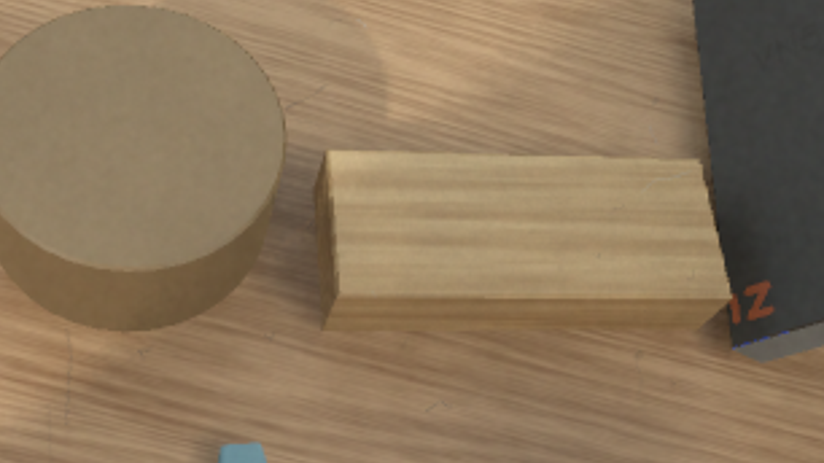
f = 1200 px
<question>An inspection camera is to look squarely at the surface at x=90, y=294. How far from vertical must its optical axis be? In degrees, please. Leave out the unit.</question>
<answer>90</answer>
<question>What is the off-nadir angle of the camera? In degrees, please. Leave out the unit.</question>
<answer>29</answer>
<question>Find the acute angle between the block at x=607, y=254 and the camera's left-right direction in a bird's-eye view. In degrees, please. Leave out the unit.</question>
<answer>6</answer>
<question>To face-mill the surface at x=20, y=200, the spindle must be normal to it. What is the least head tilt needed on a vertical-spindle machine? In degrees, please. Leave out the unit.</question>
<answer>0</answer>
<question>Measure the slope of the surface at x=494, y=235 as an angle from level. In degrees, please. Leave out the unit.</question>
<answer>0</answer>
